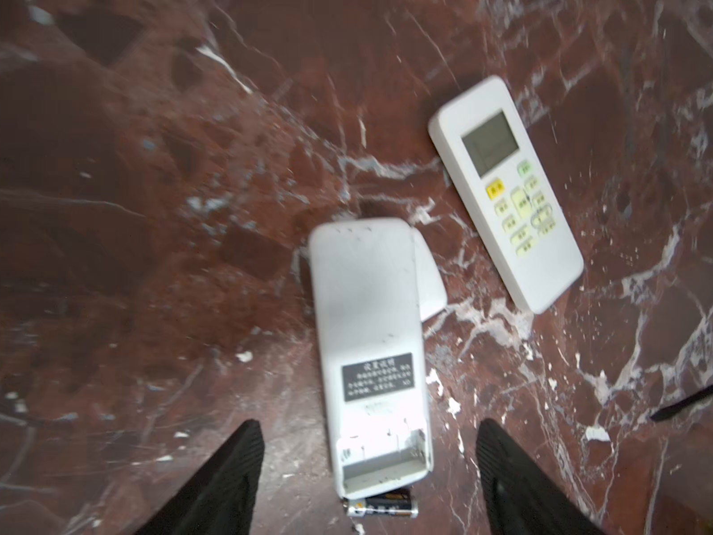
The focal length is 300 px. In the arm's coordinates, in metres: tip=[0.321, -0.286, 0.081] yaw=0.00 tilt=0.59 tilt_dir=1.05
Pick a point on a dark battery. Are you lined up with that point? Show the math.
Dark battery: at (381, 507)
Where the gripper would land: (331, 382)
Gap right in the image ≈ 0.030 m
Gap up in the image ≈ -0.070 m
Image right, in the arm's axes = (cos(yaw), sin(yaw)) = (cos(0.00), sin(0.00)) = (1.000, 0.000)
Image up, in the arm's axes = (-sin(yaw), cos(yaw)) = (0.000, 1.000)
Move = gap right · image right + gap up · image up = 0.030 · (1.000, 0.000) + (-0.070) · (0.000, 1.000) = (0.030, -0.070) m
New position = tip + move = (0.321, -0.286) + (0.030, -0.070) = (0.351, -0.356) m
Length of the move = √(0.030² + (-0.070)²) = 0.076 m
Lined up (within 0.02 m)? 0.076 ≥ 0.02, so no
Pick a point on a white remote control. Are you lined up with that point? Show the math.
White remote control: at (370, 353)
Where the gripper would land: (331, 382)
Gap right in the image ≈ 0.019 m
Gap up in the image ≈ 0.012 m
Image right, in the arm's axes = (cos(yaw), sin(yaw)) = (cos(0.00), sin(0.00)) = (1.000, 0.000)
Image up, in the arm's axes = (-sin(yaw), cos(yaw)) = (0.000, 1.000)
Move = gap right · image right + gap up · image up = 0.019 · (1.000, 0.000) + 0.012 · (0.000, 1.000) = (0.019, 0.012) m
New position = tip + move = (0.321, -0.286) + (0.019, 0.012) = (0.340, -0.274) m
Length of the move = √(0.019² + 0.012²) = 0.022 m
Lined up (within 0.02 m)? 0.022 ≥ 0.02, so no
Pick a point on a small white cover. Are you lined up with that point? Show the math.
Small white cover: at (430, 277)
Where the gripper would land: (331, 382)
Gap right in the image ≈ 0.062 m
Gap up in the image ≈ 0.048 m
Image right, in the arm's axes = (cos(yaw), sin(yaw)) = (cos(0.00), sin(0.00)) = (1.000, 0.000)
Image up, in the arm's axes = (-sin(yaw), cos(yaw)) = (0.000, 1.000)
Move = gap right · image right + gap up · image up = 0.062 · (1.000, 0.000) + 0.048 · (0.000, 1.000) = (0.062, 0.048) m
New position = tip + move = (0.321, -0.286) + (0.062, 0.048) = (0.383, -0.238) m
Length of the move = √(0.062² + 0.048²) = 0.078 m
Lined up (within 0.02 m)? 0.078 ≥ 0.02, so no
